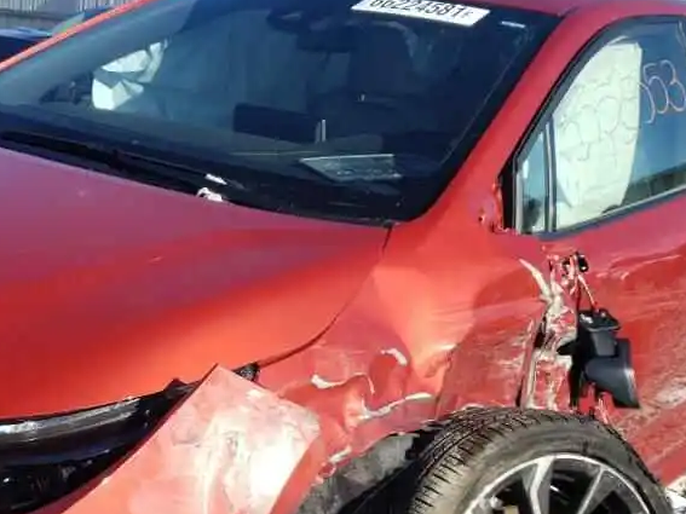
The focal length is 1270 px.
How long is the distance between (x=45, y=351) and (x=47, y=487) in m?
0.24

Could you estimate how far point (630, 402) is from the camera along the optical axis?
293 cm

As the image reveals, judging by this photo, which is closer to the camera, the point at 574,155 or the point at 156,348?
the point at 156,348

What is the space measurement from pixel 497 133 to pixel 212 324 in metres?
0.99

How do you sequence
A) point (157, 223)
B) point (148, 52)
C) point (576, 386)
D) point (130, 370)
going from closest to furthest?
point (130, 370)
point (157, 223)
point (576, 386)
point (148, 52)

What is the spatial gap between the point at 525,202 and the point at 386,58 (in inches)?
23.0

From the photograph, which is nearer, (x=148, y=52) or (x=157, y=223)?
(x=157, y=223)

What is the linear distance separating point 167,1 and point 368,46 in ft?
2.71

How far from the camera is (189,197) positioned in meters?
2.64

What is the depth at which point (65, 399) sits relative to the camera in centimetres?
196

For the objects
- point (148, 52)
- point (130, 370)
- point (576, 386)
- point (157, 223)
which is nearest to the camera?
point (130, 370)

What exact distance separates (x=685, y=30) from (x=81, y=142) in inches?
74.5

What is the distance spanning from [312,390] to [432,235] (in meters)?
0.51

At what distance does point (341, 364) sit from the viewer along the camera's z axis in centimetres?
226

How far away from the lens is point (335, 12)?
3.42 meters

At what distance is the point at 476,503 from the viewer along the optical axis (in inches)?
93.8

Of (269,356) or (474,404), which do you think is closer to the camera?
(269,356)

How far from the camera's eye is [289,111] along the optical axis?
3081 millimetres

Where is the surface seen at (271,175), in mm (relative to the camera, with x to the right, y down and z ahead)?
(-155, -174, 2759)

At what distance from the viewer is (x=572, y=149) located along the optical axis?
10.1 feet

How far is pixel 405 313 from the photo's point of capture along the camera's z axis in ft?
7.89

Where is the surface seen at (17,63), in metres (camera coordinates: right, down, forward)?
(-0.93, -0.56, 3.61)

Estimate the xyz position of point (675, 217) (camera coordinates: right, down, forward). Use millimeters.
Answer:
(842, -97, 3407)
